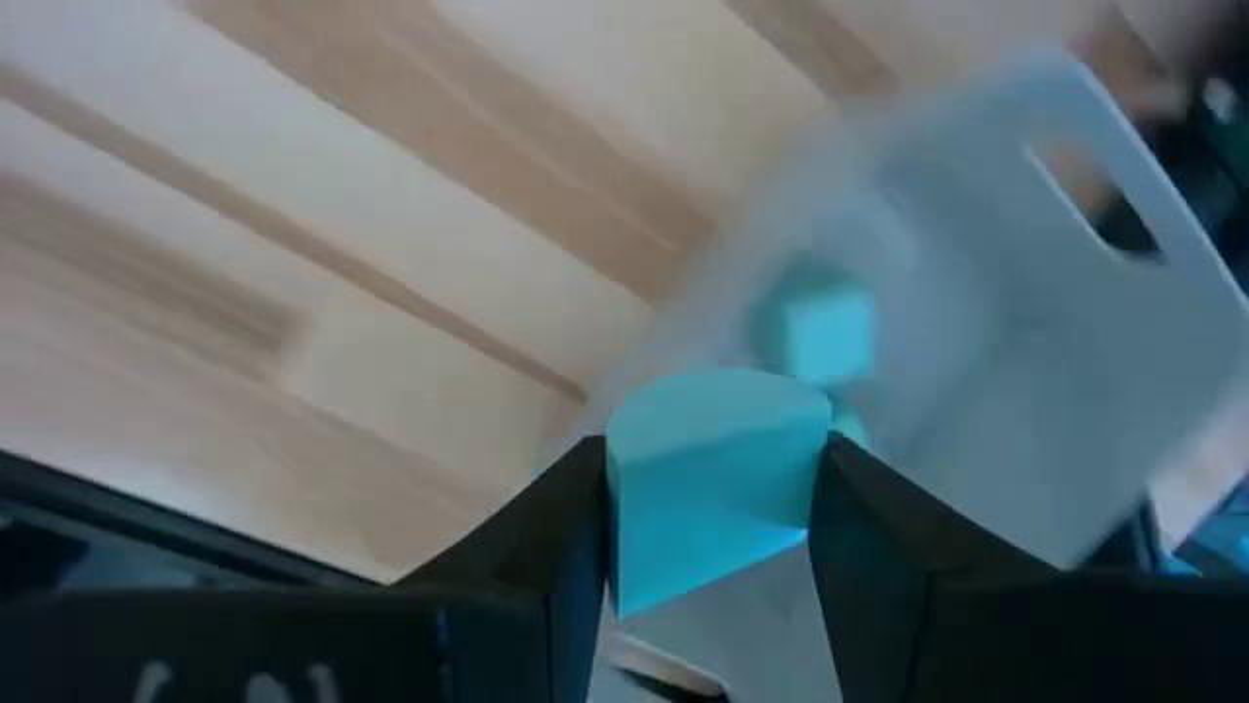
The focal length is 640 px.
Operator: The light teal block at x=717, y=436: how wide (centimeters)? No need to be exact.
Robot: 3
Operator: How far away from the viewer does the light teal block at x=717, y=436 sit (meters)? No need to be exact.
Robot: 0.09
